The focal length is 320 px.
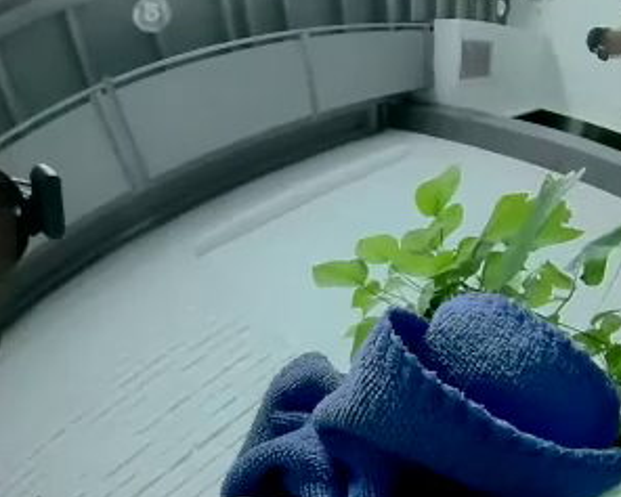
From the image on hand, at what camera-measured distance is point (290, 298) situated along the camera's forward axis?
1.372 meters

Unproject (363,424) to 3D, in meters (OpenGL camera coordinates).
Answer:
(0.013, -0.045, -0.072)

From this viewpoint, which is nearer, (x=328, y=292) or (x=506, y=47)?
(x=328, y=292)

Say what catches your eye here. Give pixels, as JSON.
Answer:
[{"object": "cloth", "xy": [473, 395]}]

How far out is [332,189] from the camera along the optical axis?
2.206 m

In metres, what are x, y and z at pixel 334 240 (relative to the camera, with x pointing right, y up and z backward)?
(0.124, 0.046, -1.681)

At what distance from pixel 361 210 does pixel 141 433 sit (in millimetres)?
1557

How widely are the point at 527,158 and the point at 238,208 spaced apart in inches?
87.55

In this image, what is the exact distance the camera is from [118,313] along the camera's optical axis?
1.557m

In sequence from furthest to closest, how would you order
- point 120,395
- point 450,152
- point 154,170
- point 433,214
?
point 450,152, point 154,170, point 120,395, point 433,214

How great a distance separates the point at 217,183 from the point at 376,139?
1479 millimetres

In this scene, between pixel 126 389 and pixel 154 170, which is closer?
pixel 126 389

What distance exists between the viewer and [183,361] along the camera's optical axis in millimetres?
1197

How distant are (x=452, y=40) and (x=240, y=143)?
2137 millimetres

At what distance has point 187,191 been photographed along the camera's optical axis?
7.871ft

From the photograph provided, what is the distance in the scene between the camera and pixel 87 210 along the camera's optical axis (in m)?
1.749

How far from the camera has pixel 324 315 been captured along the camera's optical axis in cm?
124.6

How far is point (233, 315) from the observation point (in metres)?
1.355
